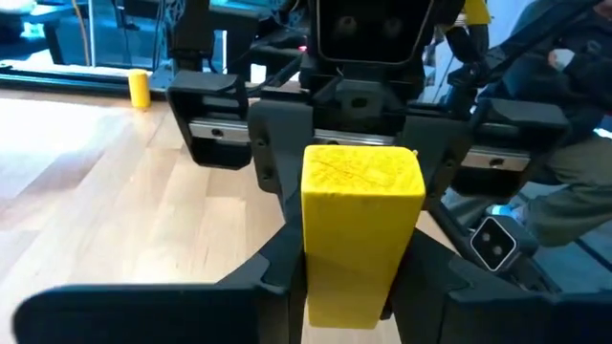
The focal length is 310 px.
the spot at pixel (x=2, y=143) depth from viewpoint (millimeters): 386
depth of the spot at pixel (x=55, y=244) (millimeters): 271
depth to the spot at pixel (x=423, y=187) (millimeters): 61
the spot at pixel (x=118, y=84) distance from lens (millimeters): 571
the spot at pixel (x=350, y=20) depth (millimeters): 128
closer: the spot at pixel (x=130, y=245) or the spot at pixel (x=340, y=265): spot at pixel (x=340, y=265)
